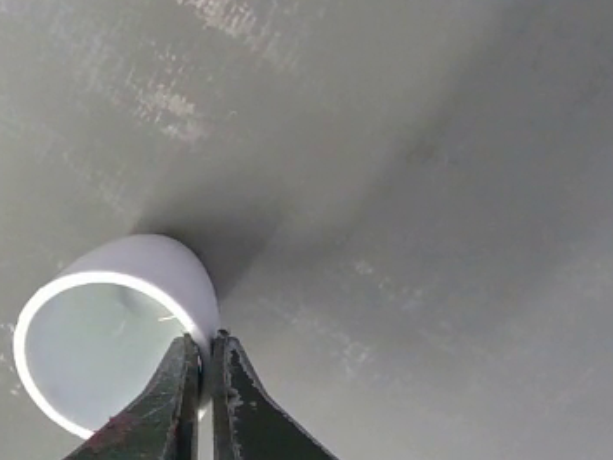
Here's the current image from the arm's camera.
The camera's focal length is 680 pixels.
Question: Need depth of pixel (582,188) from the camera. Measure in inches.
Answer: About 5.9 in

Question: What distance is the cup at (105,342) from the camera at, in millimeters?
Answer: About 165 mm

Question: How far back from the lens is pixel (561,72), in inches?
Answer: About 5.6 in

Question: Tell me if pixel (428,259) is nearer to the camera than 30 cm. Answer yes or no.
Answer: Yes

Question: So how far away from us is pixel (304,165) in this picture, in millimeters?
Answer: About 160 mm

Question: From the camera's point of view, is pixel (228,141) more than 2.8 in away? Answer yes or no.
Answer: Yes

